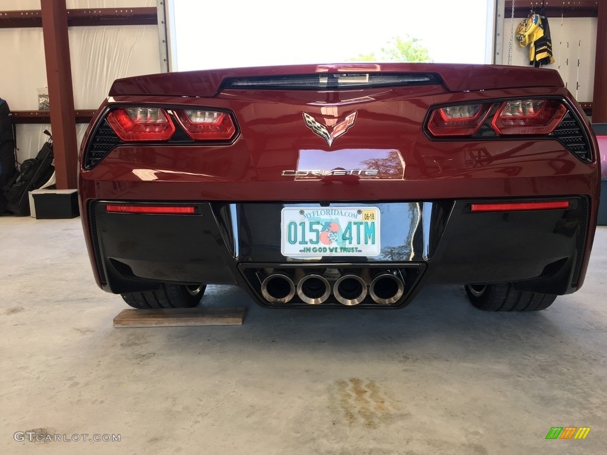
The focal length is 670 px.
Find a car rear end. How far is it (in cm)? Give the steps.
Pixel: (341, 183)
Edge pixels: (79, 183), (596, 180)
Apparent size = √((596 − 79)² + (183 − 180)²) = 517 px
Real size ≈ 165.3 cm
Depth = focal length × real size ÷ apparent size = 670 × 165.3 ÷ 517 = 214.2 cm
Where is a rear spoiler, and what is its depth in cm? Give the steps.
Pixel: (443, 75)
Edge pixels: (112, 84), (558, 75)
Apparent size = √((558 − 112)² + (84 − 75)²) = 446 px
Real size ≈ 146.3 cm
Depth = focal length × real size ÷ apparent size = 670 × 146.3 ÷ 446 = 219.8 cm
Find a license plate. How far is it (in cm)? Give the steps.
Pixel: (330, 231)
Edge pixels: (280, 231), (379, 231)
Apparent size = 379 − 280 = 99 px
Real size ≈ 31.1 cm
Depth = focal length × real size ÷ apparent size = 670 × 31.1 ÷ 99 = 210.5 cm
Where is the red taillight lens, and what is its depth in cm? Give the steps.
Pixel: (521, 205)
Edge pixels: (470, 208), (568, 204)
Apparent size = √((568 − 470)² + (208 − 204)²) = 98 px
Real size ≈ 31.0 cm
Depth = focal length × real size ÷ apparent size = 670 × 31.0 ÷ 98 = 211.9 cm
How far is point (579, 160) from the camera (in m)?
2.147
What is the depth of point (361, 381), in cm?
224.1
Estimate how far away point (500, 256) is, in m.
2.183
